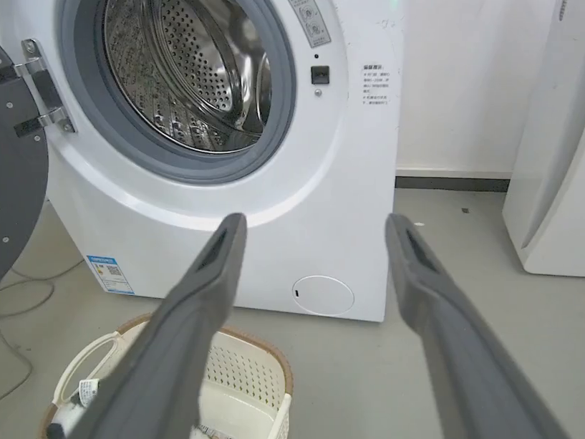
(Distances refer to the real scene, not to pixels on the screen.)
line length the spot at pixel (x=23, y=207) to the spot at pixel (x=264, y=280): 38.9 cm
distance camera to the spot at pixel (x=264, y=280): 66.1 cm
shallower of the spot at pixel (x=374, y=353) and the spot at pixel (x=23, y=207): The spot at pixel (x=23, y=207)
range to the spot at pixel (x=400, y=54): 37.4 cm
